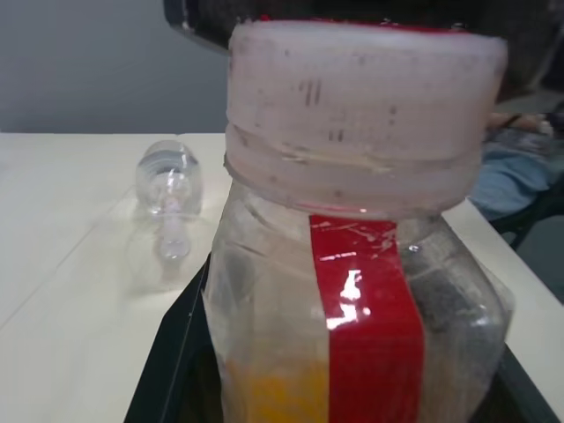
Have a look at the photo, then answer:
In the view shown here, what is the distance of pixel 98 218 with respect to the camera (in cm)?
37.0

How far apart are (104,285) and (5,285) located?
83mm

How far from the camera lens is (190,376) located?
0.192 ft

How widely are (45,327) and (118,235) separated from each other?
0.369ft

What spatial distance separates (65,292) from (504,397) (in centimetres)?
30.7

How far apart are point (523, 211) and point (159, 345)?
1.11 m

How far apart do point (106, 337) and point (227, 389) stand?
0.718 ft

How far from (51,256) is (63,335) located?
10.7 cm

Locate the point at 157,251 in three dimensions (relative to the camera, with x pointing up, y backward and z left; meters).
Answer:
(-0.034, -0.313, 0.113)

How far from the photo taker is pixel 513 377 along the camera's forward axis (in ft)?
0.20

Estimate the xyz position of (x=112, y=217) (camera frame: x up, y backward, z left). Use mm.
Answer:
(-4, -373, 183)

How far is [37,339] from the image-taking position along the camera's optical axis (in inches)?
9.44

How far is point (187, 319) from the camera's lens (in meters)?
0.07

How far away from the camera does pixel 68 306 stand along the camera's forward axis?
26.6 cm

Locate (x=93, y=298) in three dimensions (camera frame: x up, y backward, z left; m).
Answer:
(-0.067, -0.272, 0.149)

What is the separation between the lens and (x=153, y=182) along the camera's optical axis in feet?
1.12

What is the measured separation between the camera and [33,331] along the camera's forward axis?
0.25 meters

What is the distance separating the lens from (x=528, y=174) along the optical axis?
0.91 meters
